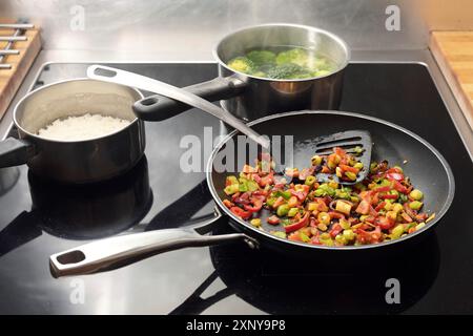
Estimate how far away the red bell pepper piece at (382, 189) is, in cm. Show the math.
Edges: (373, 190), (390, 188)
True size ≈ 2.6 cm
Apparent size = √((390 − 373)² + (190 − 188)²) = 17 px
Focal length ≈ 620 px
Depth = focal length × true size ÷ apparent size = 620 × 2.6 ÷ 17 = 94.8 cm
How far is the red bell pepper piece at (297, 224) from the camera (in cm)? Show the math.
Edges: (284, 230), (310, 214)
True size ≈ 4.1 cm
Apparent size = √((310 − 284)² + (230 − 214)²) = 31 px
Depth = focal length × true size ÷ apparent size = 620 × 4.1 ÷ 31 = 82.0 cm
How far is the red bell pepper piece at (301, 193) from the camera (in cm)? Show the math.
Edges: (290, 190), (309, 190)
True size ≈ 2.8 cm
Apparent size = 309 − 290 = 19 px
Depth = focal length × true size ÷ apparent size = 620 × 2.8 ÷ 19 = 91.4 cm
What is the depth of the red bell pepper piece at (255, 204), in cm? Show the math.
Edges: (244, 204), (263, 204)
True size ≈ 2.8 cm
Apparent size = 263 − 244 = 19 px
Depth = focal length × true size ÷ apparent size = 620 × 2.8 ÷ 19 = 91.4 cm
